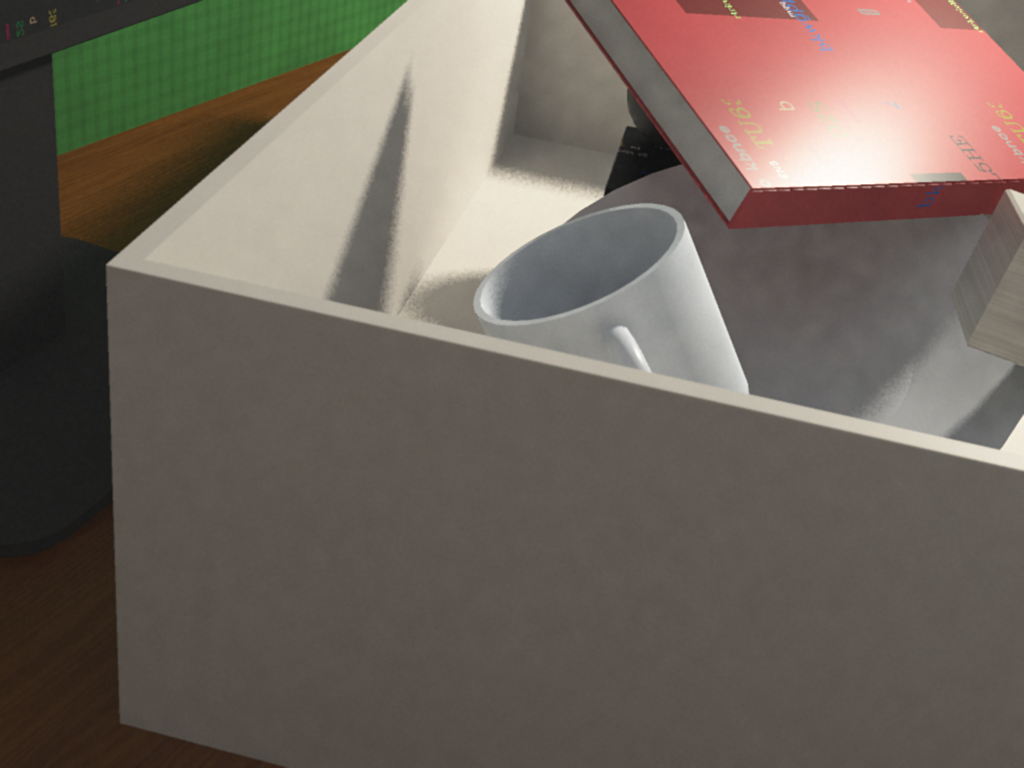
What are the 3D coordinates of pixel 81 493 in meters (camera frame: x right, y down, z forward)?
(-0.170, 0.043, 0.521)

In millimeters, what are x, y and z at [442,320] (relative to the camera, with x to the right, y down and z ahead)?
(-36, -33, 693)

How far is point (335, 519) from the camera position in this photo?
1.233ft

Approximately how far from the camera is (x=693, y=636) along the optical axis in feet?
1.212

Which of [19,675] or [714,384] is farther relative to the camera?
[714,384]

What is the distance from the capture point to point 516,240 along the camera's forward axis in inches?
31.04

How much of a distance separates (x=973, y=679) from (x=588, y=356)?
0.178m

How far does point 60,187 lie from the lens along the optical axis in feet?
2.541

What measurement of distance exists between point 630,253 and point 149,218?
1.102ft

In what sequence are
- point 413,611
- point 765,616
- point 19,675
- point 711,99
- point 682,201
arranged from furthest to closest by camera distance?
point 682,201
point 711,99
point 19,675
point 413,611
point 765,616

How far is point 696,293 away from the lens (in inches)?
19.23

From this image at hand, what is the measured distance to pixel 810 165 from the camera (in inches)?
21.75

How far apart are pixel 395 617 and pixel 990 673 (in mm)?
167

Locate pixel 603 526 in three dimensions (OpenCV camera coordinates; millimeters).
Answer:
(25, 39, 357)

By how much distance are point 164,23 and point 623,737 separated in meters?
0.627

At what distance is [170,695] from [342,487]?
111 mm

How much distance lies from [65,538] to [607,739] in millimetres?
235

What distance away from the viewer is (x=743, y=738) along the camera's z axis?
38.4cm

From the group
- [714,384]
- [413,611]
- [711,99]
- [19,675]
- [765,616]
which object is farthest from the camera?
[711,99]

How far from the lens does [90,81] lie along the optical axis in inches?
32.05

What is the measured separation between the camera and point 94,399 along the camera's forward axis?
1.893ft

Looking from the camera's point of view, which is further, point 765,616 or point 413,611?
point 413,611

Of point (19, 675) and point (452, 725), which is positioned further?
point (19, 675)
